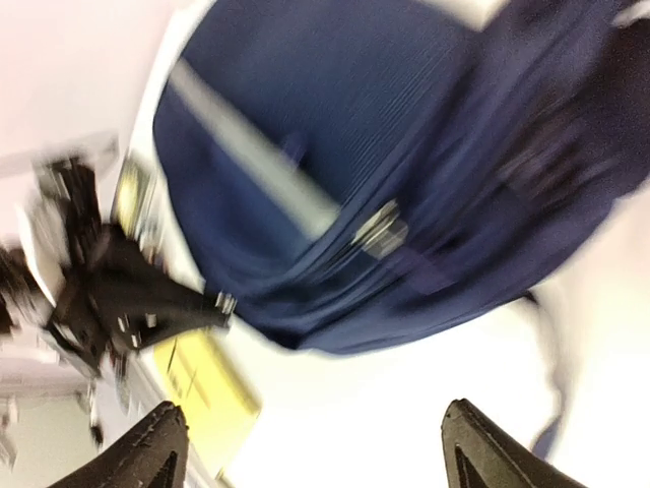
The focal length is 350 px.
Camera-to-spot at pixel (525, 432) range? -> I'd say 16.5 cm.
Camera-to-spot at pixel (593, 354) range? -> I'd say 14.6 cm.
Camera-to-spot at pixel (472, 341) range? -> I'd say 19.7 cm.
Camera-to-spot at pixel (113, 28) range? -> I'd say 60.2 cm.
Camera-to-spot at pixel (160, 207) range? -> I'd say 52.8 cm.
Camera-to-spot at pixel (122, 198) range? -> I'd say 67.0 cm.
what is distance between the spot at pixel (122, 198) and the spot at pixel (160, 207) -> About 22.2 cm, straight-line.
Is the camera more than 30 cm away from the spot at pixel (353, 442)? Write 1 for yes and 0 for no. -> 0
